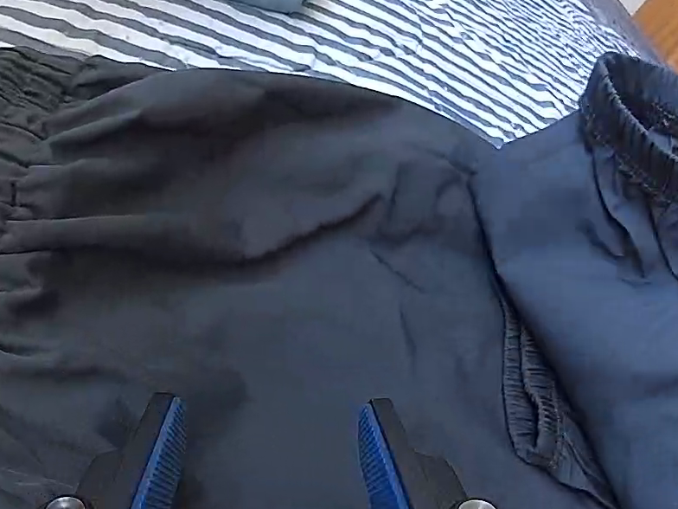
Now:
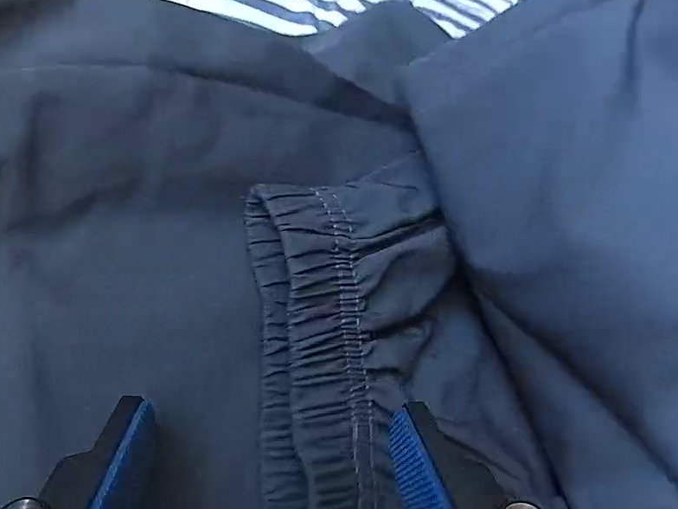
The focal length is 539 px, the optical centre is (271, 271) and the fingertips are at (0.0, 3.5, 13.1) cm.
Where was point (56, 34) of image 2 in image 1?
[404, 126]
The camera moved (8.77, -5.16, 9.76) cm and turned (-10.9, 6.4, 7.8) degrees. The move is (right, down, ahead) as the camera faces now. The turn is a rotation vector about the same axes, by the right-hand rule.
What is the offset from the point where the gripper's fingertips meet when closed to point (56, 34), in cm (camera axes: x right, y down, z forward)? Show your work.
Match in image 1: (404, 126)
Lens distortion: too large to triangulate
Estimated depth ≈ 14.4 cm
Right of the camera ≈ -6.6 cm
Down from the camera ≈ -7.3 cm
Offset = (right, down, depth) - fingertips = (-6.6, -7.3, 14.4) - (0.0, 3.5, 13.1) = (-6.6, -10.8, 1.3) cm
Would the fingertips close on that exact spot? no
